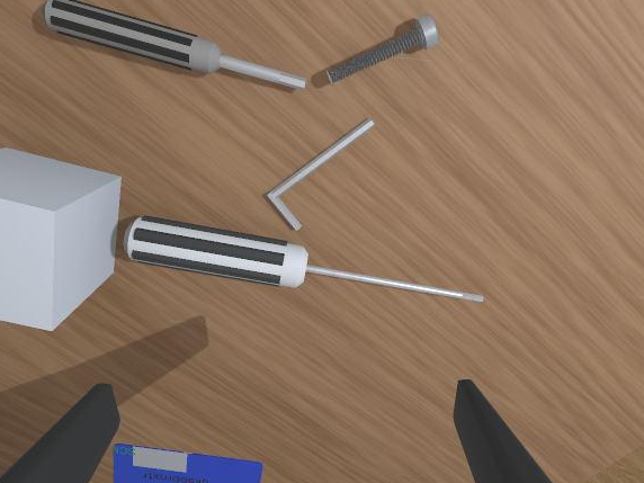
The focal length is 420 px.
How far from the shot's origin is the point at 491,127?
17.4cm

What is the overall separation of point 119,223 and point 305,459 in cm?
16.7

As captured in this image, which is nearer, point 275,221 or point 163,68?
point 163,68

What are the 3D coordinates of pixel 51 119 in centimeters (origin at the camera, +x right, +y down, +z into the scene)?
(-11.1, -5.0, 17.6)

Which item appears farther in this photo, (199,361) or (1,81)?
(199,361)

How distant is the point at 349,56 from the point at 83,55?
10.4 cm

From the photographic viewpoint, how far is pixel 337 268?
19.9cm

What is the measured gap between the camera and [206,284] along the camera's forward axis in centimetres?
20.4

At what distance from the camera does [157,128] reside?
6.94 inches

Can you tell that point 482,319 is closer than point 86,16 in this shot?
No

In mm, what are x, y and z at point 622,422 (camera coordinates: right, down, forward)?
(166, 101, 233)

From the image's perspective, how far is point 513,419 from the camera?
233 millimetres

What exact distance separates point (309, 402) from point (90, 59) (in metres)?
0.190

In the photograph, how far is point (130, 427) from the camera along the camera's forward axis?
0.785ft

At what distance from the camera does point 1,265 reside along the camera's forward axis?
14.8cm

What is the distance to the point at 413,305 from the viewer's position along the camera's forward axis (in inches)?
8.13

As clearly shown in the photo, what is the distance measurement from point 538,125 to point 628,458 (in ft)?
4.793
